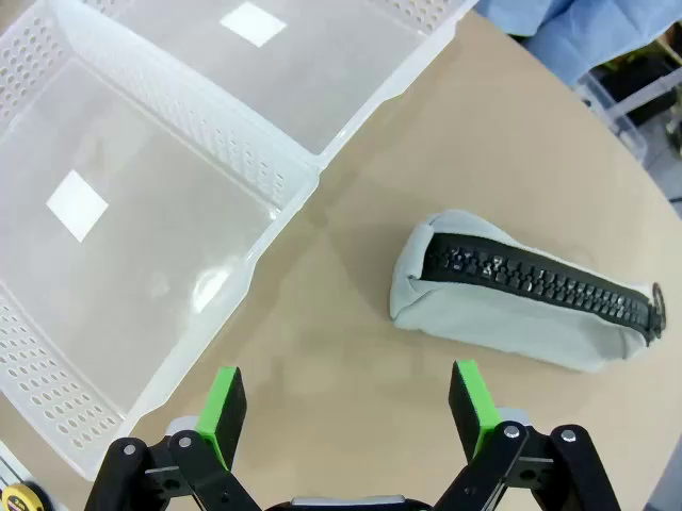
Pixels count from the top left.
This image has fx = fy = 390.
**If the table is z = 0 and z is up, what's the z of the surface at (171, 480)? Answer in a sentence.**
Its height is 165 mm.

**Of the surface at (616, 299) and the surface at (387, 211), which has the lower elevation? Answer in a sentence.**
It's the surface at (387, 211).

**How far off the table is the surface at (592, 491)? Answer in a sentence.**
Its height is 201 mm.

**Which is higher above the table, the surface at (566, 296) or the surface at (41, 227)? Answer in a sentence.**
It's the surface at (566, 296).

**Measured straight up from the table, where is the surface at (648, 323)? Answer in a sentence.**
It's 85 mm up.

